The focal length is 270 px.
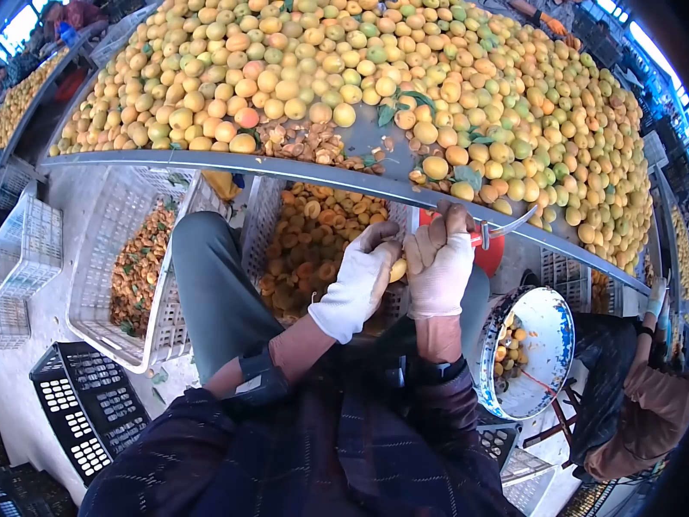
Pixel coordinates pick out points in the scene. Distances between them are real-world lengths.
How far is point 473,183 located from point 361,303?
294 mm

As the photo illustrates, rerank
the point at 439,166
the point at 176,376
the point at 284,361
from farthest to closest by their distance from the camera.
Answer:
1. the point at 176,376
2. the point at 439,166
3. the point at 284,361

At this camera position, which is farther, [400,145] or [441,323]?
[400,145]

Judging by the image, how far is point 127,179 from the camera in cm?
59.9

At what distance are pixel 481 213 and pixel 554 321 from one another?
0.446 m

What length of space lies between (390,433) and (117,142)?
2.234 ft

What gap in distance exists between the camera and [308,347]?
26.8 cm

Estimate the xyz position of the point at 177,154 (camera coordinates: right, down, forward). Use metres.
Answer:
(-0.267, -0.172, 0.344)

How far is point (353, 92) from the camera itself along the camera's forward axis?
42.4 centimetres

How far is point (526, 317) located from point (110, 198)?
4.266 feet

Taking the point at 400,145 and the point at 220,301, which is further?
the point at 400,145

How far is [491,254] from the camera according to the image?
0.757m

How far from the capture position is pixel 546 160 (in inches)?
17.50

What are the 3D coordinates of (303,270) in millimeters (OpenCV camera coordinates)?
(-101, 30, 650)

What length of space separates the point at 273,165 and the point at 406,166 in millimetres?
227

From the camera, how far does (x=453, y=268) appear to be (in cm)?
26.0

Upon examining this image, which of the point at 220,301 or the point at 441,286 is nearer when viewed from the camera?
the point at 441,286

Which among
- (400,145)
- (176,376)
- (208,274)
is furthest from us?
(176,376)

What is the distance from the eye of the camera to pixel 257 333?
37.7 cm

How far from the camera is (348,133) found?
0.448 metres

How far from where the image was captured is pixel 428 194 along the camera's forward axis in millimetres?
371

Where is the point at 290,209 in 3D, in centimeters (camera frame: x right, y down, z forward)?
(-15.6, -14.4, 75.2)

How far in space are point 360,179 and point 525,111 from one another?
1.601 feet
